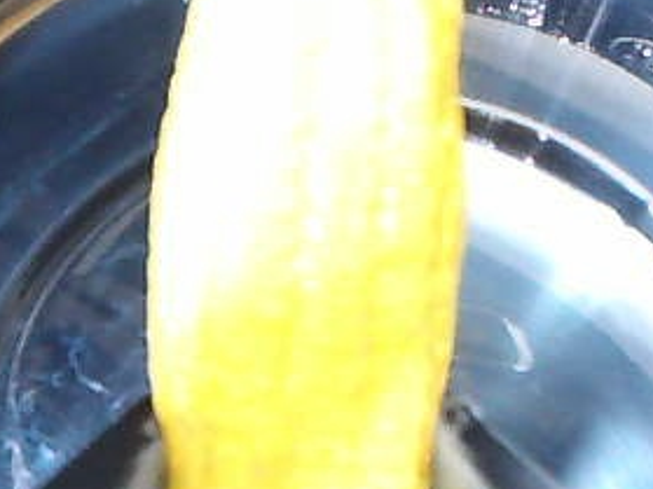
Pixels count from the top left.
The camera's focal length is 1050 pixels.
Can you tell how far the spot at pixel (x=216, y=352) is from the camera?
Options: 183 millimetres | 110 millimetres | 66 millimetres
110 millimetres

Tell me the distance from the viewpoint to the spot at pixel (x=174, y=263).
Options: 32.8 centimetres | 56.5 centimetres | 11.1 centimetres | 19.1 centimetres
11.1 centimetres

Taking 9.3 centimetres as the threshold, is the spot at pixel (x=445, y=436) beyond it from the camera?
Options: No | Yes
Yes

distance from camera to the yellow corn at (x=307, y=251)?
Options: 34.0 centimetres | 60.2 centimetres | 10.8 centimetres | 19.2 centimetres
10.8 centimetres

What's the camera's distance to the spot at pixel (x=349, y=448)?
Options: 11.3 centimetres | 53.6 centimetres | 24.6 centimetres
11.3 centimetres

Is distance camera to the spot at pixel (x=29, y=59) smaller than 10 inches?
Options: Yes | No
Yes

